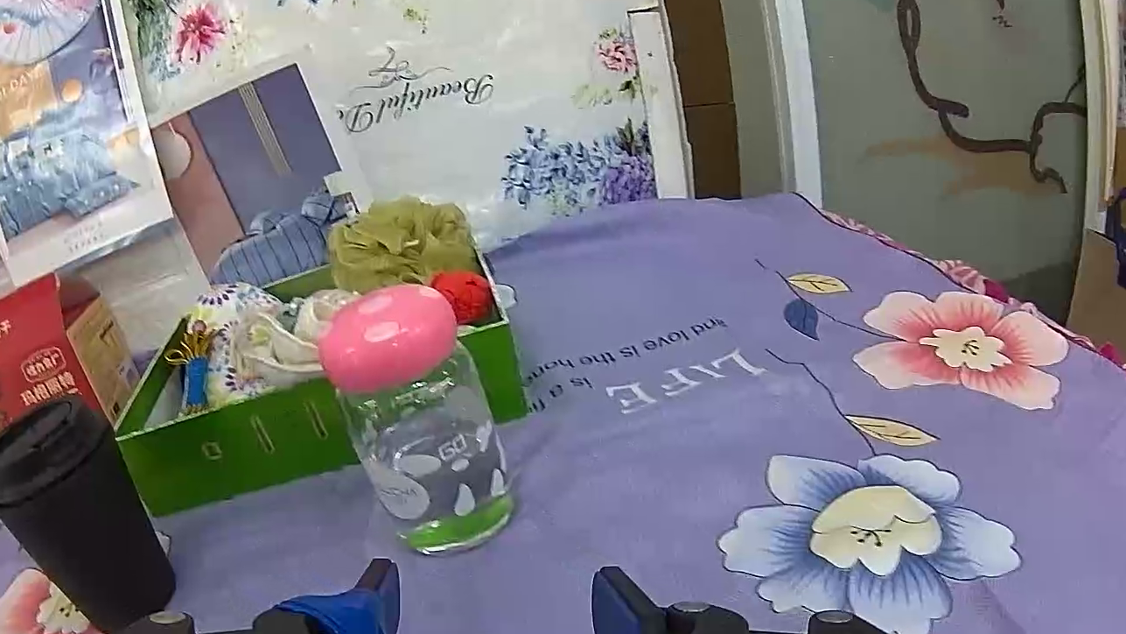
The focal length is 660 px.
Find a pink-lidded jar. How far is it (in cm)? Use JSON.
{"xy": [415, 404], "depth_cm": 28.6}
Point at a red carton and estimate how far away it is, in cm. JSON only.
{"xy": [45, 341], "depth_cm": 47.1}
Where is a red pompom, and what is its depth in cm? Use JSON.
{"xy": [473, 285], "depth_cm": 42.0}
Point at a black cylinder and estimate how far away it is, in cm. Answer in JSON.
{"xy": [55, 475], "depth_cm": 26.1}
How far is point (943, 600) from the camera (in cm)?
21.0
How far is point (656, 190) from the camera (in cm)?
64.6
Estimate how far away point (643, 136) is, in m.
0.616
